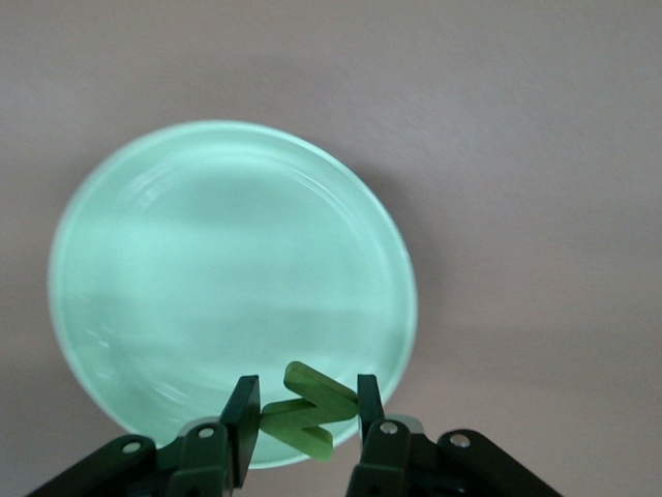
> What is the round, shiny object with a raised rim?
It is a plate.
> Length of the straight line joining the green zigzag letter near (307, 411) and the point at (442, 236) (cm)? Roughly is fine. Leave out the unit.
12
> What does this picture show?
A black two-fingered gripper holds a green zigzag-shaped piece above a round, pale green plate on a plain greyish surface.
> distance camera the point at (90, 249)
Answer in cm. Roughly is fine. Leave out the unit.
22
> Tell me how far into the scene the green zigzag letter near (307, 411) sits, measured from the camera. Answer in cm. Roughly is fine. Leave out the unit.
15
